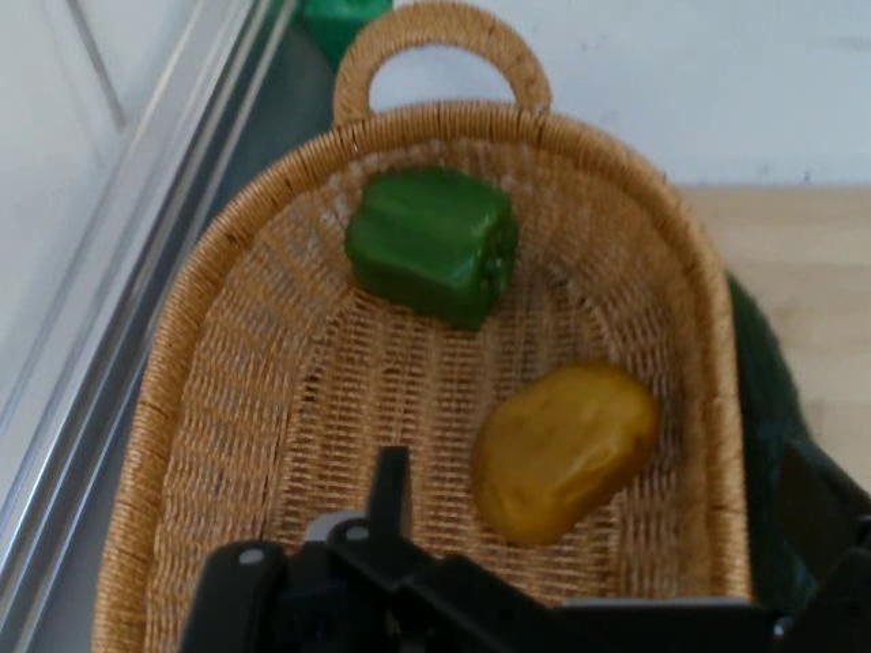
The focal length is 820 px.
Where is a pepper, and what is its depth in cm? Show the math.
Location: (432, 242)
Edges: (355, 209), (512, 270)
Apparent size = √((512 - 355)² + (270 - 209)²) = 168 px
Real size ≈ 8.6 cm
Distance from the camera = focal length · real size / apparent size = 820 · 8.6 / 168 = 42.0 cm
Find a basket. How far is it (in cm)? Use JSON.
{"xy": [217, 407], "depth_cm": 41.9}
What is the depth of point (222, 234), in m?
0.410
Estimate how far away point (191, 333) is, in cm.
40.7
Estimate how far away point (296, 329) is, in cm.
45.0
